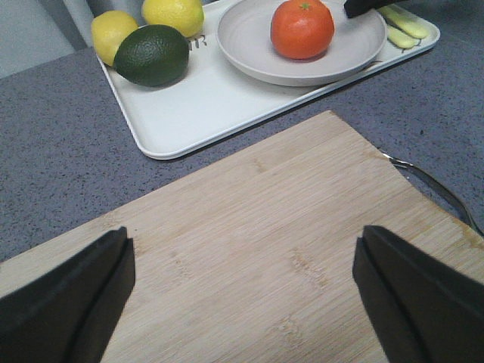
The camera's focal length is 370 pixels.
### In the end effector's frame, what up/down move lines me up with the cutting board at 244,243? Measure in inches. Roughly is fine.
Down by 3 in.

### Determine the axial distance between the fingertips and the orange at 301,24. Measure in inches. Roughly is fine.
Approximately 13 in.

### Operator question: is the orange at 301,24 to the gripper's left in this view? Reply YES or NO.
NO.

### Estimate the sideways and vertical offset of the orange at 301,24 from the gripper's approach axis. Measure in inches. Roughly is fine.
Right by 3 in / up by 3 in.

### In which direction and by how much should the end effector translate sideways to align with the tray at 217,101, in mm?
Left by 23 mm.

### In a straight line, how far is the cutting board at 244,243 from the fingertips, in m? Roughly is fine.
Approximately 0.16 m.

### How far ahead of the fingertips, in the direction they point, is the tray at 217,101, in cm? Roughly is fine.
Approximately 31 cm.

